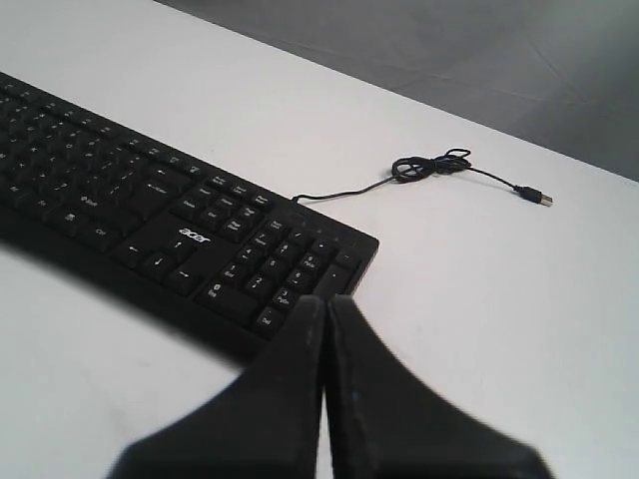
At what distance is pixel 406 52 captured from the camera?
109.6 centimetres

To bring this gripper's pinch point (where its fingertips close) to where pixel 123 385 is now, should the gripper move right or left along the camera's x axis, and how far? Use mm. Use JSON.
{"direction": "left", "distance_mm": 107}

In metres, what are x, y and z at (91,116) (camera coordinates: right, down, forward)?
(-0.194, -0.089, 0.425)

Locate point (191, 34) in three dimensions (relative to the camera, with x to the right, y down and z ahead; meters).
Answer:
(-0.175, -0.255, 0.681)

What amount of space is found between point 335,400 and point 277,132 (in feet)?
1.486

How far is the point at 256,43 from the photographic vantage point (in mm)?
712

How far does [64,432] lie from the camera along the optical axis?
0.244 meters

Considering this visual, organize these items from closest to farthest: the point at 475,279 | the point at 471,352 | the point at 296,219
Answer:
the point at 471,352
the point at 296,219
the point at 475,279

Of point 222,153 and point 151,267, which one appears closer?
point 151,267

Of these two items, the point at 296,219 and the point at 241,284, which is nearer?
the point at 241,284

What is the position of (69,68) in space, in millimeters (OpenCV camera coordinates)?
(-266, -162, 531)

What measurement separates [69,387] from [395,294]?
221 millimetres

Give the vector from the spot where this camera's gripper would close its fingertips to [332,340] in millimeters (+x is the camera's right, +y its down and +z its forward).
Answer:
(1, -10, -25)

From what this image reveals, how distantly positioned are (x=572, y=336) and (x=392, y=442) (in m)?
0.376

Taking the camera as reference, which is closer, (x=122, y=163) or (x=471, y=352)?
(x=471, y=352)

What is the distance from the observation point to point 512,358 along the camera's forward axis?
0.349 m

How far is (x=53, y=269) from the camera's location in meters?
0.316

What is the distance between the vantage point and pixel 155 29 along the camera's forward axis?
667 mm

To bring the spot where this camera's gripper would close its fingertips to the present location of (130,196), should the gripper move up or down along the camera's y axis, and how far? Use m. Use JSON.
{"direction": "up", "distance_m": 0.051}

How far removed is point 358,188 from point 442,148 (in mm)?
161

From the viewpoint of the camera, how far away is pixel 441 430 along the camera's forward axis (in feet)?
0.201

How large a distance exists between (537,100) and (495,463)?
44.32 inches

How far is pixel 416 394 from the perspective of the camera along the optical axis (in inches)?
2.88

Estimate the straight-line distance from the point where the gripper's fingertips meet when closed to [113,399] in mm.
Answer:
190

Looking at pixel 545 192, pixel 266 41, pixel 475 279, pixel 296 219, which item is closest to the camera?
pixel 296 219

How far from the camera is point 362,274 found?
347 millimetres

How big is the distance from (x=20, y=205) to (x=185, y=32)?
43.5 centimetres
